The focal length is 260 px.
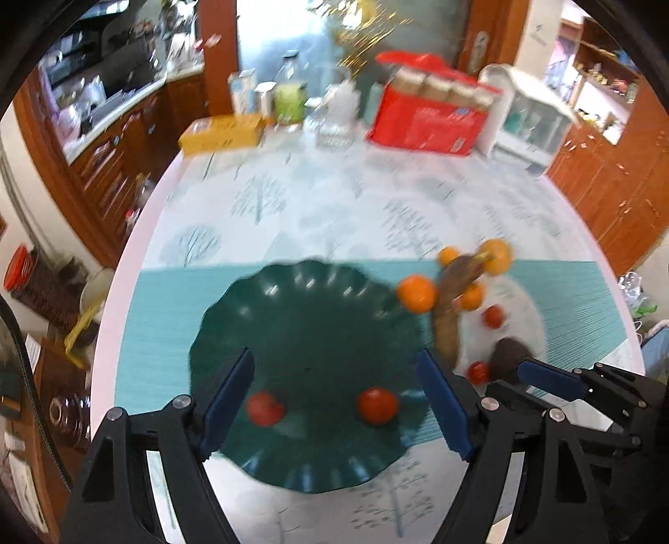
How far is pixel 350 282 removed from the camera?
290mm

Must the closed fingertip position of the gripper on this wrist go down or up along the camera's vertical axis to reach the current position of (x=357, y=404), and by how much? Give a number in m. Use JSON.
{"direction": "down", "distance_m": 0.077}

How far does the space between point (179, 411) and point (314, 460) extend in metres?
0.175

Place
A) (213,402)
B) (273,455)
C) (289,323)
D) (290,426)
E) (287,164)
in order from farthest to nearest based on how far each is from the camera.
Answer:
(287,164), (289,323), (290,426), (273,455), (213,402)

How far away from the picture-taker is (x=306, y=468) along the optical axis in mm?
184

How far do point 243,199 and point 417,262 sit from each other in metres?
0.286

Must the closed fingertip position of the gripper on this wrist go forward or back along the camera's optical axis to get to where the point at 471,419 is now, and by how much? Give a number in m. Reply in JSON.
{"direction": "back", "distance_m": 0.065}

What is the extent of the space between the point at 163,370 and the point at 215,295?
4.39 inches

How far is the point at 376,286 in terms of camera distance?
0.285m

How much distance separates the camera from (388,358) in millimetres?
257

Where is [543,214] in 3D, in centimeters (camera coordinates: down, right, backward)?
(-17.5, 53.4, -47.2)

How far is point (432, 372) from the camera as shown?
99 mm

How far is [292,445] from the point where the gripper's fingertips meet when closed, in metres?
0.139

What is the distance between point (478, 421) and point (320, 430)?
0.608 feet

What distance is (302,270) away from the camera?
28.9 centimetres

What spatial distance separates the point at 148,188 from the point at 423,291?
1.577 meters

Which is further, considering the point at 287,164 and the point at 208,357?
the point at 287,164

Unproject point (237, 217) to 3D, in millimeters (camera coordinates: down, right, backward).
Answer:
(-100, -144, -360)

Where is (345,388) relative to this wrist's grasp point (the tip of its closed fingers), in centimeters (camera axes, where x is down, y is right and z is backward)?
(6.9, 1.3, -10.8)

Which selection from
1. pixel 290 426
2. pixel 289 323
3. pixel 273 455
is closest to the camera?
pixel 273 455

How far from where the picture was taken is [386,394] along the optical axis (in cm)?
21.7

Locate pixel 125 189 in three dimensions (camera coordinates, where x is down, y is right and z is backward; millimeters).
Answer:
(-533, -1179, -1034)

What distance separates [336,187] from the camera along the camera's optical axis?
16.29 inches

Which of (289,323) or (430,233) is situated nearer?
(289,323)

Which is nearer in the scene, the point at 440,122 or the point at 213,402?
the point at 213,402

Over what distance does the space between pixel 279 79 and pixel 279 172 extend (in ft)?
0.858

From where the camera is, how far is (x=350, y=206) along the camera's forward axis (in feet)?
1.280
